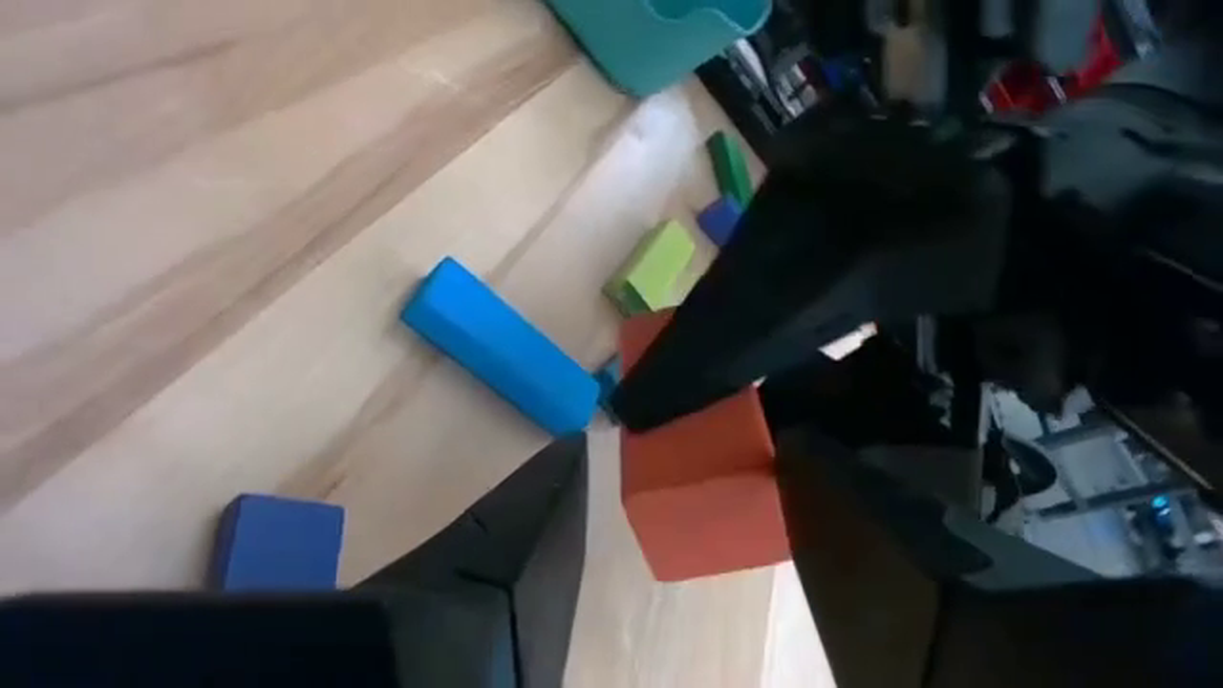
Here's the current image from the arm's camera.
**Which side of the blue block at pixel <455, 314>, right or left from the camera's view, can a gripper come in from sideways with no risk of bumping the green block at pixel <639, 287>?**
left

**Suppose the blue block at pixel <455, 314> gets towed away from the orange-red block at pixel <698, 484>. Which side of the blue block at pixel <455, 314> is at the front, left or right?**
left

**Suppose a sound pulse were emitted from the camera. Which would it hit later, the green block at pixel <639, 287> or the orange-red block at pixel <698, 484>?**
the green block

